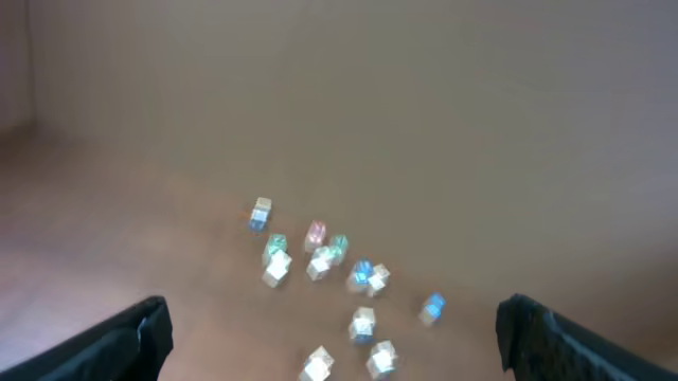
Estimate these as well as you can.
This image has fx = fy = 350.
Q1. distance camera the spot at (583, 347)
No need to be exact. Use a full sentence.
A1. From the lens, the spot at (583, 347) is about 7 cm away.

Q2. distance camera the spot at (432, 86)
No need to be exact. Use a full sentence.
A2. From the lens, the spot at (432, 86) is about 56 cm away.

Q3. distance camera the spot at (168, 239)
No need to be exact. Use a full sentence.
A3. From the lens, the spot at (168, 239) is about 60 cm away.

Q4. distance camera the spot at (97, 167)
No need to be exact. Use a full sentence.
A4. From the lens, the spot at (97, 167) is about 66 cm away.

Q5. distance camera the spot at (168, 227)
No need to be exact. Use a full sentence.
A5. From the lens, the spot at (168, 227) is about 62 cm away.

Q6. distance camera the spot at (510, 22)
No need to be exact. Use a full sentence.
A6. From the lens, the spot at (510, 22) is about 50 cm away.

